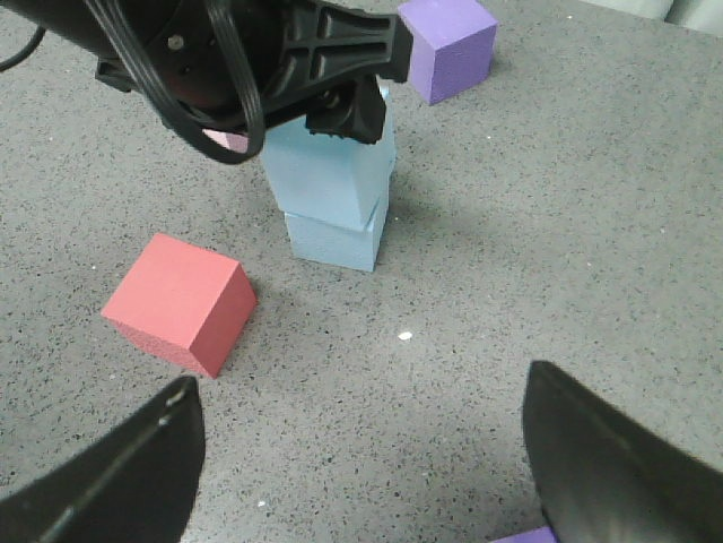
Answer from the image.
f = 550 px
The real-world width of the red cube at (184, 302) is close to 3 inches.
